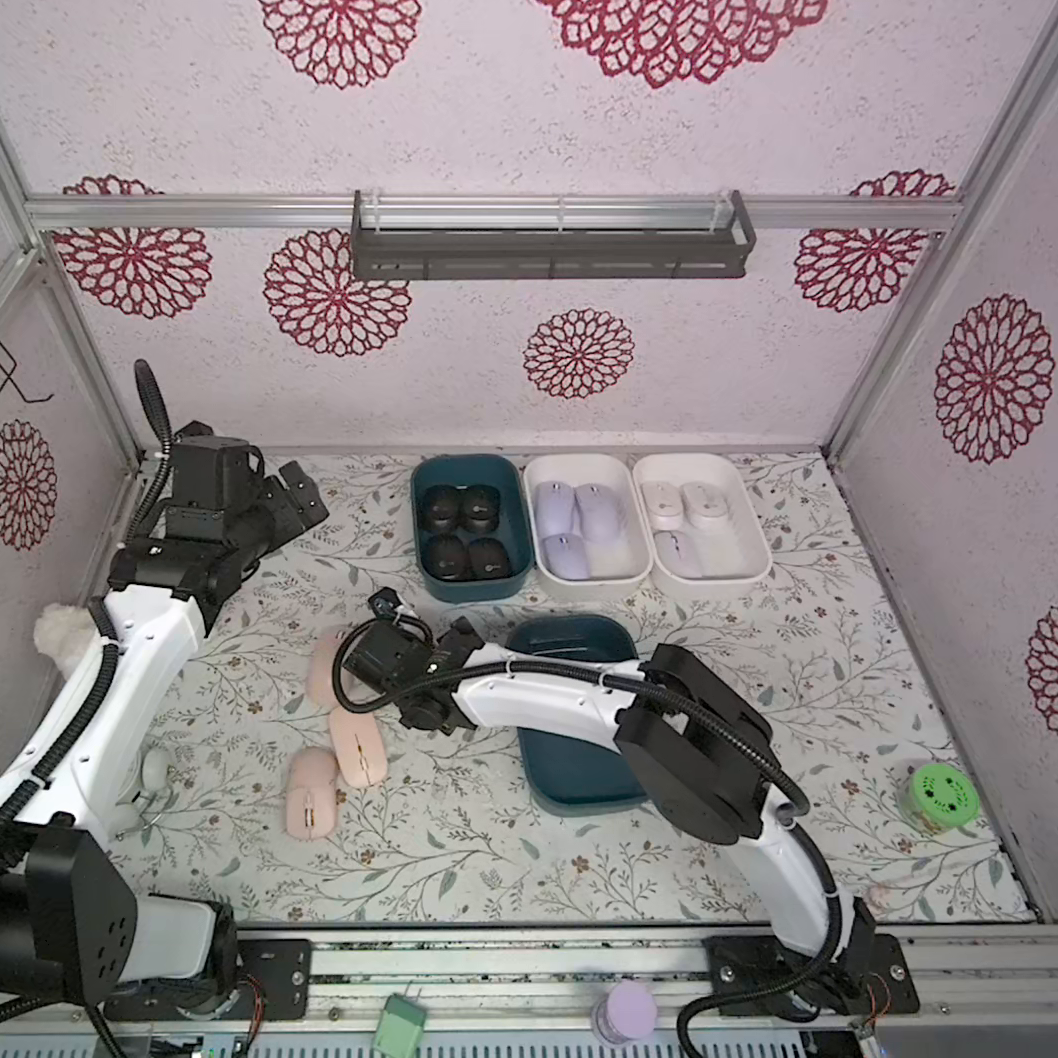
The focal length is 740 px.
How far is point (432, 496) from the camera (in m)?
1.15
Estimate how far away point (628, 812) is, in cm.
86.4
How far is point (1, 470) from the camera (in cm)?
93.3
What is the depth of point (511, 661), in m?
0.65
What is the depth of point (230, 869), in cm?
82.9
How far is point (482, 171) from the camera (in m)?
0.92
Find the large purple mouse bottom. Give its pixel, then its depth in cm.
(602, 509), 112.1 cm
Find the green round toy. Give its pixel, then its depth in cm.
(940, 796), 83.0 cm
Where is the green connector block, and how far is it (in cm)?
(402, 1020), 71.1 cm
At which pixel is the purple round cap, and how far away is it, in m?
(624, 1013), 0.658 m
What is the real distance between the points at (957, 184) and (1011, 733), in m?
0.68
